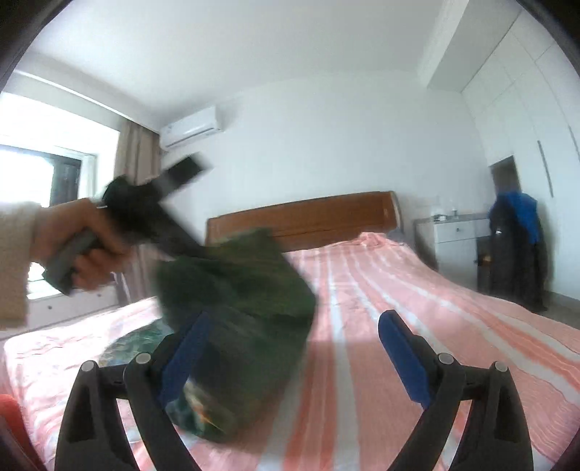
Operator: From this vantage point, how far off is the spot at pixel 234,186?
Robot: Its depth is about 214.8 cm.
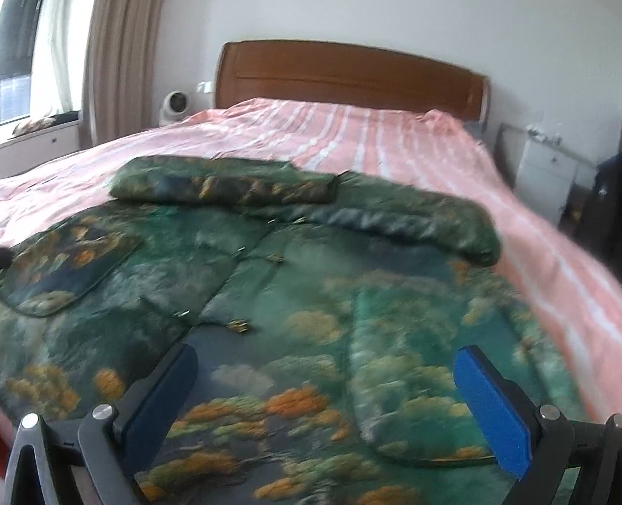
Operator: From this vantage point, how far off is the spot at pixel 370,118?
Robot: Its depth is about 154.2 cm.
